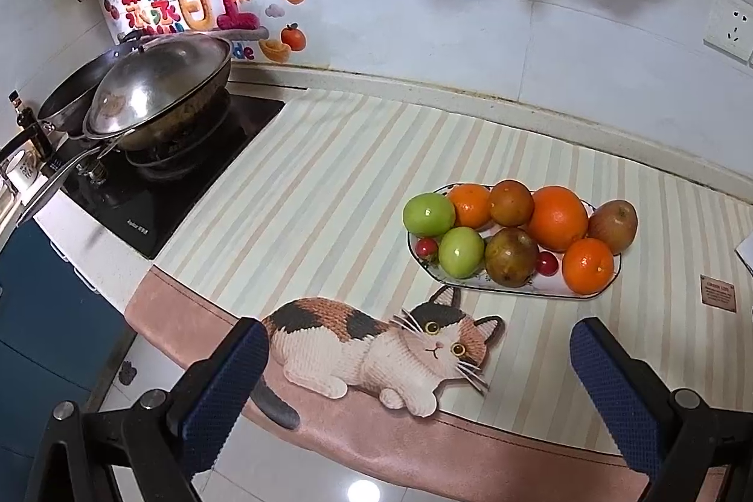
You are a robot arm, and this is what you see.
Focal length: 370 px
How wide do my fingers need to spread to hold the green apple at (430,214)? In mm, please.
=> 60 millimeters.
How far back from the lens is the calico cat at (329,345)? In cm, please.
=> 39 centimeters.
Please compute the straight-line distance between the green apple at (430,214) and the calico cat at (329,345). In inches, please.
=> 7 inches.
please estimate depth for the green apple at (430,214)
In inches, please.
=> 16 inches.
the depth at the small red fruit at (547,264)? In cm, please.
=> 42 centimeters.
